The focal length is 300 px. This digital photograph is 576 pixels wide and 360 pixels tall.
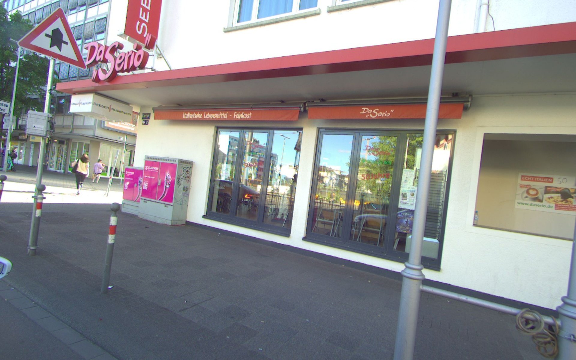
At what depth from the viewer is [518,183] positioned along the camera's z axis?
632 cm

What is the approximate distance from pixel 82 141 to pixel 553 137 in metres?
30.3

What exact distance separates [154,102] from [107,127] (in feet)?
64.5

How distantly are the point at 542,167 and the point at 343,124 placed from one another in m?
4.21

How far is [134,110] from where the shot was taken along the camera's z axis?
34.0 feet

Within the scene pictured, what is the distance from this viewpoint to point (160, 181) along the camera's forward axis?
805 cm

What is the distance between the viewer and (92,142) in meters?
24.3

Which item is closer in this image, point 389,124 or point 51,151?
point 389,124

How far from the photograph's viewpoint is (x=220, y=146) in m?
8.16

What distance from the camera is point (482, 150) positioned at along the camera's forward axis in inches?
193

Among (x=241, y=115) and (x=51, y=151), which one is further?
(x=51, y=151)

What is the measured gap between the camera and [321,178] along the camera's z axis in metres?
6.69

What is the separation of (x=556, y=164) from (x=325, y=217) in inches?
202

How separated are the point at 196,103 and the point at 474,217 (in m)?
6.99

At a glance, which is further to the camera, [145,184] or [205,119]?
[145,184]

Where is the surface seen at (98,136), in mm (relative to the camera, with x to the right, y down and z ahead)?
(-15822, -4119, 24544)

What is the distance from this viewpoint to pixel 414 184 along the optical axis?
18.3 feet

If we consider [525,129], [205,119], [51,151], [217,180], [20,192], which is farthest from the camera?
[51,151]

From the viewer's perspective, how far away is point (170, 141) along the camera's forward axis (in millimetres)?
8738

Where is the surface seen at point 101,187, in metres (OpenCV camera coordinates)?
(-12.42, -0.06, 19.57)

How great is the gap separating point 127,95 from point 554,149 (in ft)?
34.1

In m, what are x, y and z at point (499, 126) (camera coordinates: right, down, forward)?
(3.45, -0.97, 4.85)

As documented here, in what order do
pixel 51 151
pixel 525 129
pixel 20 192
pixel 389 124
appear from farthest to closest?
pixel 51 151 → pixel 20 192 → pixel 389 124 → pixel 525 129
